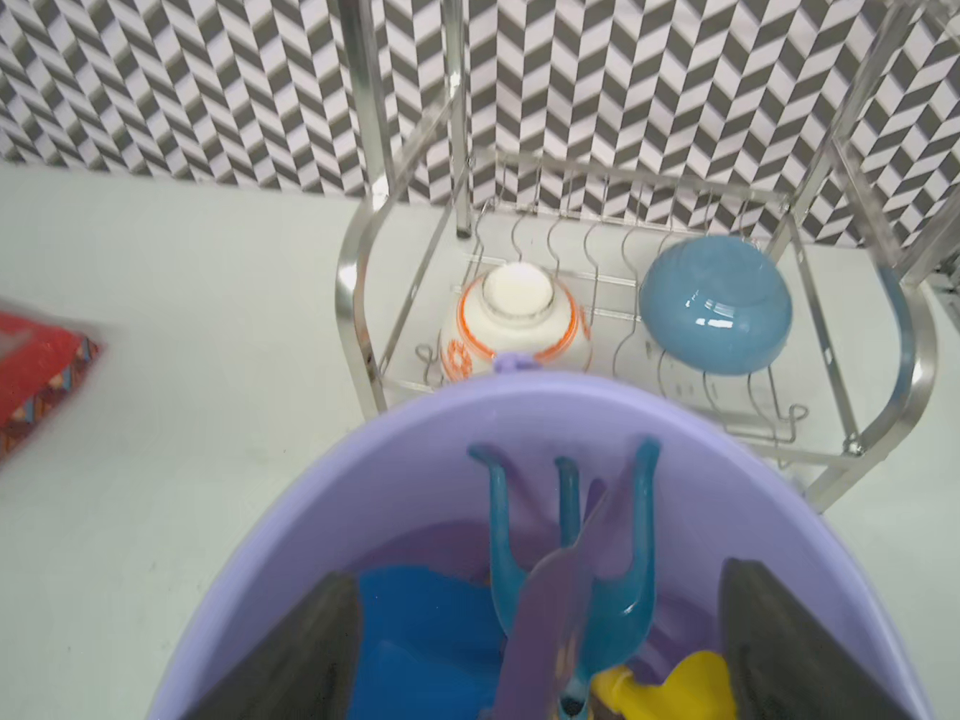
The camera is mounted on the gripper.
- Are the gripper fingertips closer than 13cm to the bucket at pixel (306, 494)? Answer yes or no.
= yes
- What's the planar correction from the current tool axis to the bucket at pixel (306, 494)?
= left: 6.3cm, down: 2.4cm
